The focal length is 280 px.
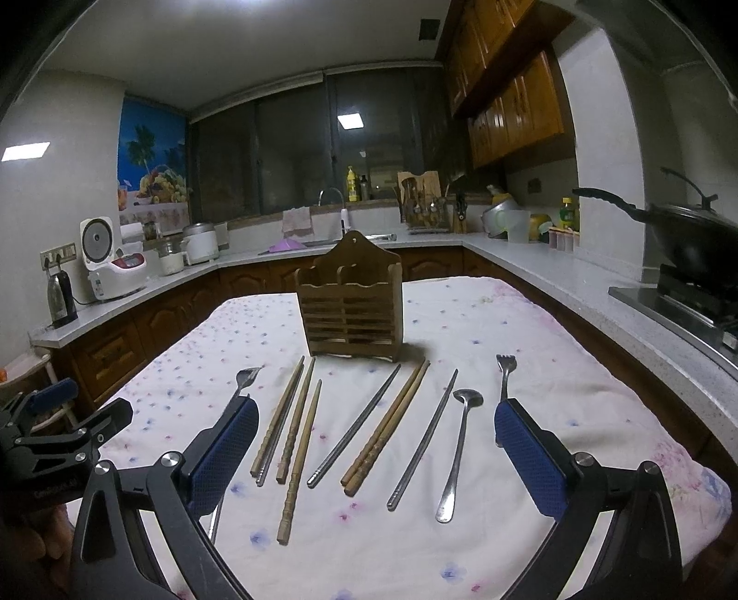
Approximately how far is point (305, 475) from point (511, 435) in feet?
0.662

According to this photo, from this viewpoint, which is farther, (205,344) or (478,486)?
(205,344)

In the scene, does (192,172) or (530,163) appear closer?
(530,163)

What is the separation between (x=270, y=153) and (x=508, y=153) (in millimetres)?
1787

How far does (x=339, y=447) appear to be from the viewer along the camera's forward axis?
0.836 ft

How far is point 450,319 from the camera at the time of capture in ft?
1.757

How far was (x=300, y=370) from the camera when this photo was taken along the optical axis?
0.400 metres

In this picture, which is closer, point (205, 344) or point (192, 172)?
point (205, 344)

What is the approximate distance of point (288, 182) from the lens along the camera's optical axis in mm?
1999

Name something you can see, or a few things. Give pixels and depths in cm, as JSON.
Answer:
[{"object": "spoon", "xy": [458, 447], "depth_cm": 23.9}, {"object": "slatted wooden utensil holder", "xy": [350, 304], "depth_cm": 39.6}, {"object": "small fork", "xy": [505, 374], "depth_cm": 34.0}]

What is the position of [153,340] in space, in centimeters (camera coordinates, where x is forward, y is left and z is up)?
(99.1, 99.5, -10.7)

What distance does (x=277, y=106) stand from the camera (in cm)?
178.9

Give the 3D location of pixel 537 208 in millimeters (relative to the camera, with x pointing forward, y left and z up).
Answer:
(1439, -988, 662)

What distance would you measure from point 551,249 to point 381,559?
1.218 meters

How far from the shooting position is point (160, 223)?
1668mm

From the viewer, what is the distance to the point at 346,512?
0.607ft

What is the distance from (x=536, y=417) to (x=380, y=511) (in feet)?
0.612

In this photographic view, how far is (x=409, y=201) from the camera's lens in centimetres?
168.1
